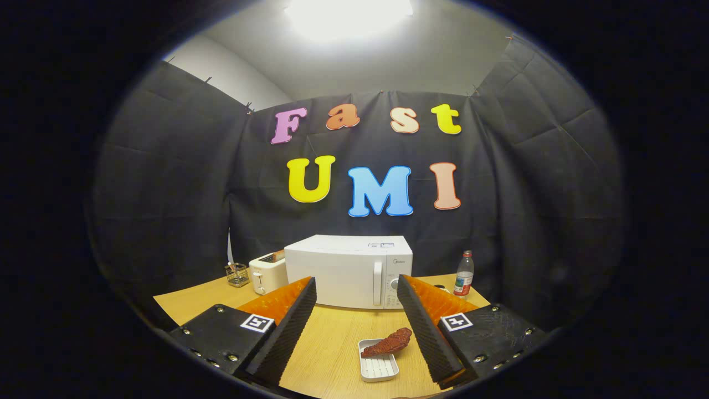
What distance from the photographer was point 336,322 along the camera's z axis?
0.416m

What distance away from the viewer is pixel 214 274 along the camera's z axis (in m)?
0.744

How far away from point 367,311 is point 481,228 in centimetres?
73.6

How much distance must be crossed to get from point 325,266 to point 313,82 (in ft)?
8.511

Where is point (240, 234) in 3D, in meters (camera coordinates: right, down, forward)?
(-0.743, 0.195, 0.945)

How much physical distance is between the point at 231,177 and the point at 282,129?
0.502 meters

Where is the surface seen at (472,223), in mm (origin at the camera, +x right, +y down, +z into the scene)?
(594, 99, 829)

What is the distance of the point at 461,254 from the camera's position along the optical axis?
32.28 inches

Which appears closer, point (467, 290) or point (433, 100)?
point (467, 290)

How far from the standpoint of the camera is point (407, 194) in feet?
2.942

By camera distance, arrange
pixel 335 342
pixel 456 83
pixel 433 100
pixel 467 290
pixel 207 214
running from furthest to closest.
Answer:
1. pixel 456 83
2. pixel 433 100
3. pixel 207 214
4. pixel 467 290
5. pixel 335 342

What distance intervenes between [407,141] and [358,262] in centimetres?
80.1

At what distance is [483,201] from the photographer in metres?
0.806

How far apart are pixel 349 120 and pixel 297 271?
3.183 ft

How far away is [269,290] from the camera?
0.506 meters

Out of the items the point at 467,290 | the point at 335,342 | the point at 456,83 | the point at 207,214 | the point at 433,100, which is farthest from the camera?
the point at 456,83

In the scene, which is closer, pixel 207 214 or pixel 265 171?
pixel 207 214

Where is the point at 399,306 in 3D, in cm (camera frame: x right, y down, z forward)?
(11.9, 34.2, 46.0)

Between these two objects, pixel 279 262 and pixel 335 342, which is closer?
pixel 335 342

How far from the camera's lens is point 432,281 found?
2.145ft

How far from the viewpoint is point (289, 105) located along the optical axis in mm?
1063

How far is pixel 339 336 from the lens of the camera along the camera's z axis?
1.146ft

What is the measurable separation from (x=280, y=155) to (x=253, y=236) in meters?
0.598
